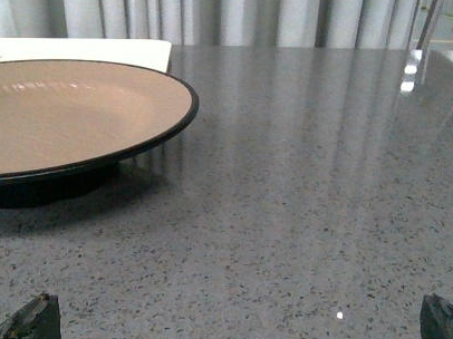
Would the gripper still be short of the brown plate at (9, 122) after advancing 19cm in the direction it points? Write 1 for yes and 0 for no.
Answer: 1
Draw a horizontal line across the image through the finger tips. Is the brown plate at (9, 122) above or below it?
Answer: Above
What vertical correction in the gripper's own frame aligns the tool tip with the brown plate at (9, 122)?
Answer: Down 4.1cm
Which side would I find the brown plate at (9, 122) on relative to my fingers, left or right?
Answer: Left
